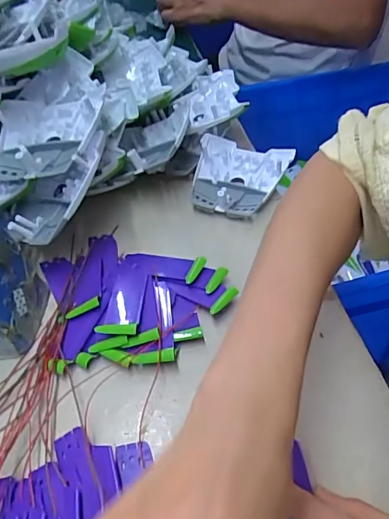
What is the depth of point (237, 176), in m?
0.471
